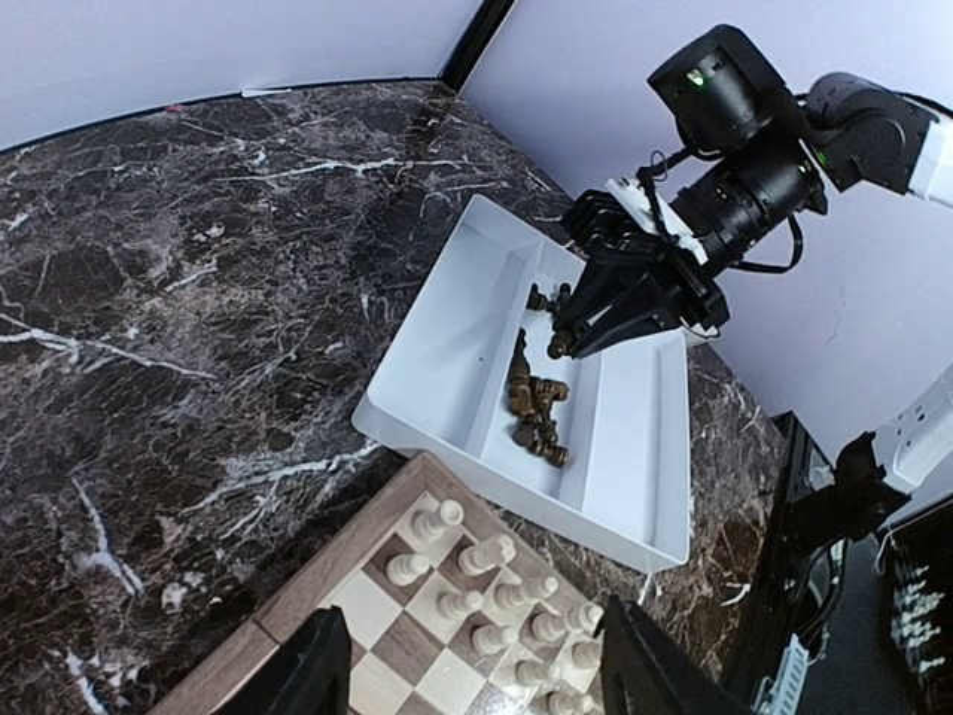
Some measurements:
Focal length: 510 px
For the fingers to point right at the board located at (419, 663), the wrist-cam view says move down.
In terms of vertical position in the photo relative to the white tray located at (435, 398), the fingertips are further down.
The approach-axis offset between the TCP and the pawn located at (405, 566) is 11.2 cm.
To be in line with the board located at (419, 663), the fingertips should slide 2.5 cm left.
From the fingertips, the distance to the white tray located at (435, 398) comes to 26.7 cm.
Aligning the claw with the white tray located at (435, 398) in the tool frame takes 2.4 cm left and 8.3 cm down.
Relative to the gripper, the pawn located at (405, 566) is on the left.
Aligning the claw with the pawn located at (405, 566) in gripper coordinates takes 3.1 cm left and 10.2 cm down.
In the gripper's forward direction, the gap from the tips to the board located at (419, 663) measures 8.3 cm.
